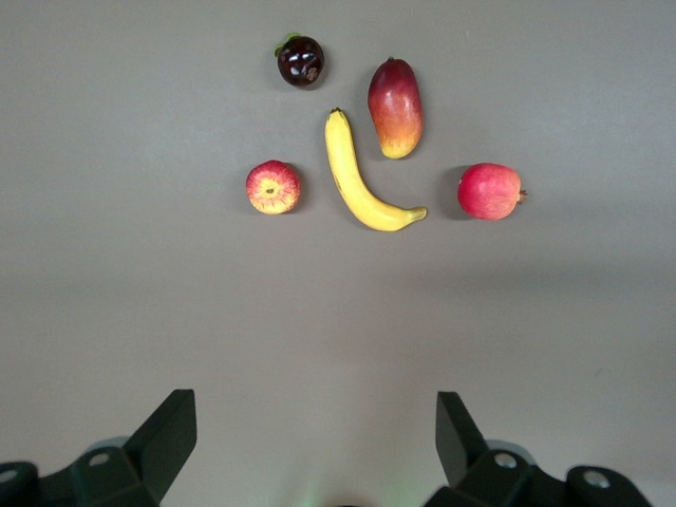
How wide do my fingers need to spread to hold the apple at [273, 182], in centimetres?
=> about 7.1cm
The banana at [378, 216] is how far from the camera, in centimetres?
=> about 56.4cm
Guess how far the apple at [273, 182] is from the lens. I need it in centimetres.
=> about 53.6cm
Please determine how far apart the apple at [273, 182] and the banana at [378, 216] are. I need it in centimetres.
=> about 14.9cm
